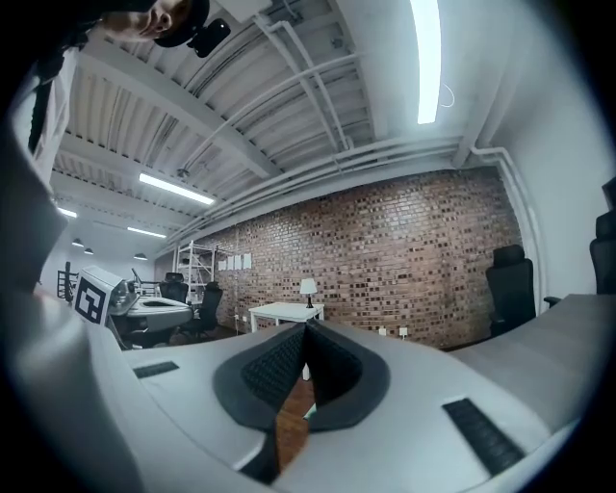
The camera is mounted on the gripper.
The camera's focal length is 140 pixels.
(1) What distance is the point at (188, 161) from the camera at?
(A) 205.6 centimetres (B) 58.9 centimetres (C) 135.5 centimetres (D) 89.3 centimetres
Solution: C
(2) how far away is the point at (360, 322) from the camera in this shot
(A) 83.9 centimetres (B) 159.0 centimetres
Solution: B
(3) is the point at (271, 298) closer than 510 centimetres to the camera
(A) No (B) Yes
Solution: B
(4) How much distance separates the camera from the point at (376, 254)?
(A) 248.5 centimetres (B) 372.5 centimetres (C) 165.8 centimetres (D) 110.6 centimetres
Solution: C
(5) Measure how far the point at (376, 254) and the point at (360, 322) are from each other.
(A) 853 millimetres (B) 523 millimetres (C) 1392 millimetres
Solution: A
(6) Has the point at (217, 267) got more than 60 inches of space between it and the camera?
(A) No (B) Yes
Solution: B
